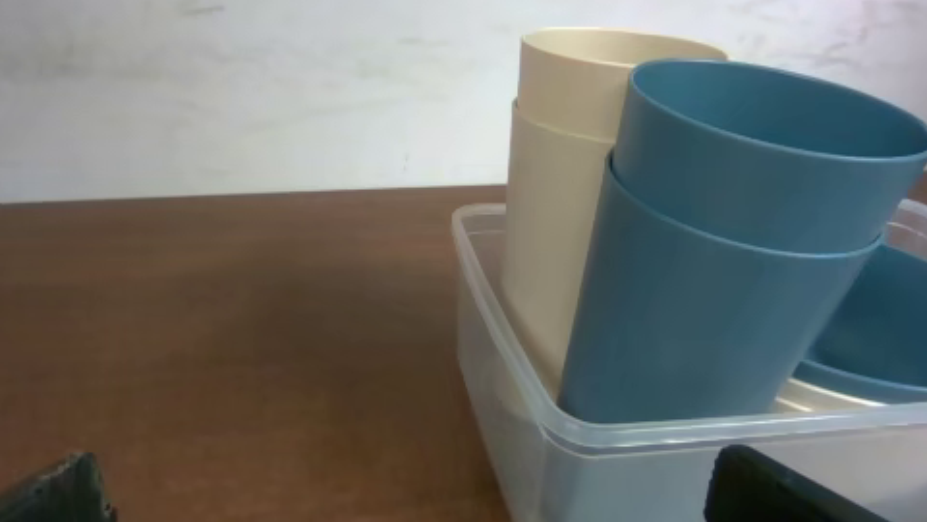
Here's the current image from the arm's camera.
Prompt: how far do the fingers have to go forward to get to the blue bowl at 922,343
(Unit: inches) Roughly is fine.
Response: 9 inches.

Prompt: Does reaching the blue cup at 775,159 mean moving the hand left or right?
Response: Right.

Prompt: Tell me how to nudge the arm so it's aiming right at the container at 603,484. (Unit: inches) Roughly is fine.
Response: 3 inches to the right and 4 inches down.

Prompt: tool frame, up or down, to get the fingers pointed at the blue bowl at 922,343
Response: Down.

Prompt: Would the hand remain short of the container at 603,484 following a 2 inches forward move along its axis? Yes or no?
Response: Yes.

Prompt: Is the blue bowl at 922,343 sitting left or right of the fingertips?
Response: Right.

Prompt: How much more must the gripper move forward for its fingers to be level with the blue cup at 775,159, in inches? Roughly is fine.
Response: 4 inches.

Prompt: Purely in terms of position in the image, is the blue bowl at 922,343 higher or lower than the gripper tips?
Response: Higher.

